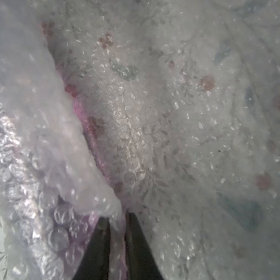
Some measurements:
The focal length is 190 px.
**How far ahead of the fingertips, along the approach axis, is the bubble wrap at <193, 85>? I need it in cm.**
7.9 centimetres

**What horizontal-and-vertical displacement aligns the gripper with the bubble wrap at <193, 85>? I need it in cm.**
Right by 5.6 centimetres; up by 4.4 centimetres

